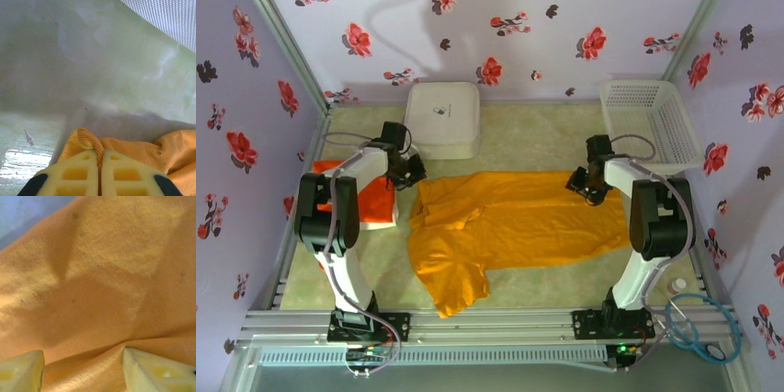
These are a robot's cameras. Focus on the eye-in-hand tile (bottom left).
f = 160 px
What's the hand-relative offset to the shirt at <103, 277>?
Right: 0.011 meters, then up: 0.044 meters, then forward: 0.012 meters
